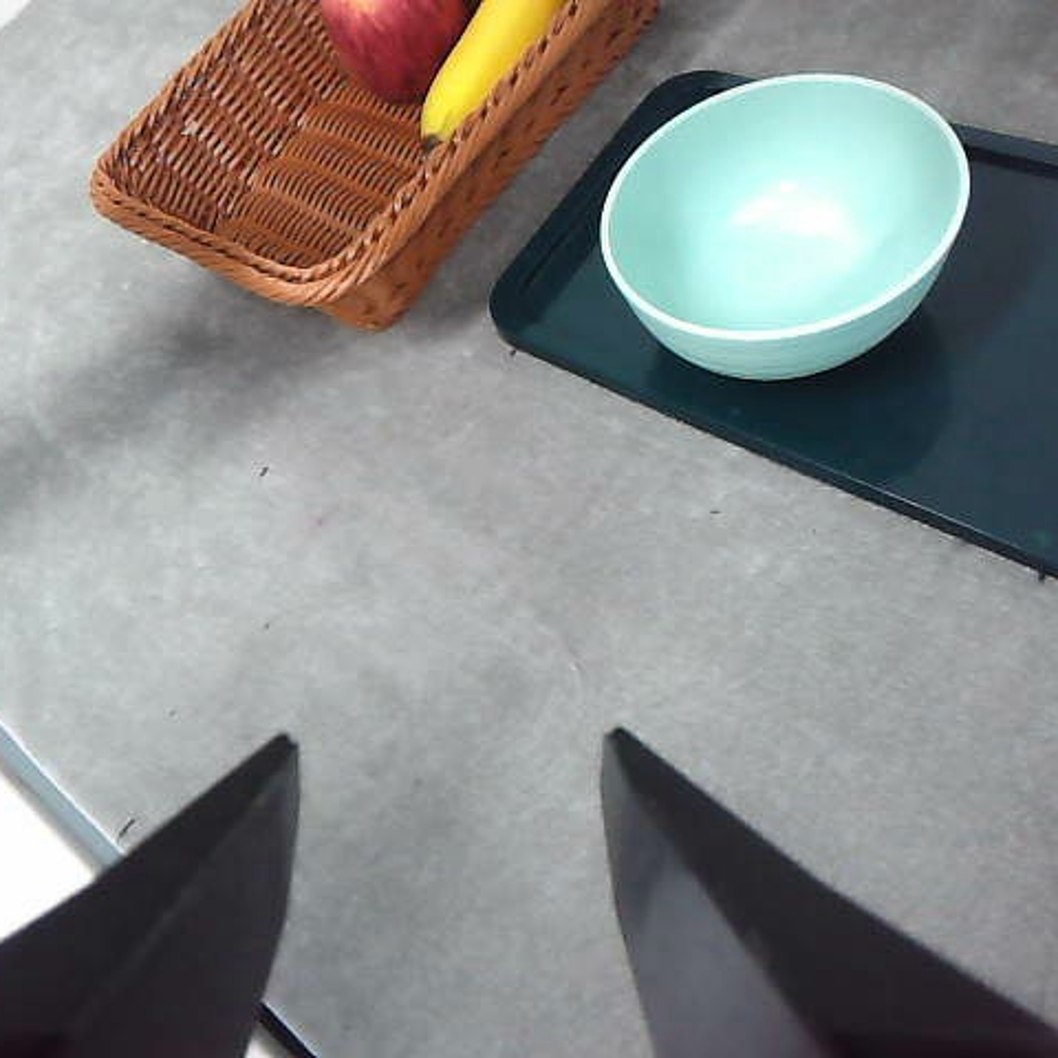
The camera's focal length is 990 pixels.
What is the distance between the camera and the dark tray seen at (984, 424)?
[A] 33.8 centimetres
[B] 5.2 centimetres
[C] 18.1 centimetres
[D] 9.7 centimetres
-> [A] 33.8 centimetres
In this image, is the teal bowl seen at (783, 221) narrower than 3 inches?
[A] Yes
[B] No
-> [B] No
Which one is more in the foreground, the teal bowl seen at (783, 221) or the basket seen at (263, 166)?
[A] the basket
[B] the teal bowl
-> [B] the teal bowl
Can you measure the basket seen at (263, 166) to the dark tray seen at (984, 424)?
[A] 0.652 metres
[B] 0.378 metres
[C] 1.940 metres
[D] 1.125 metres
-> [B] 0.378 metres
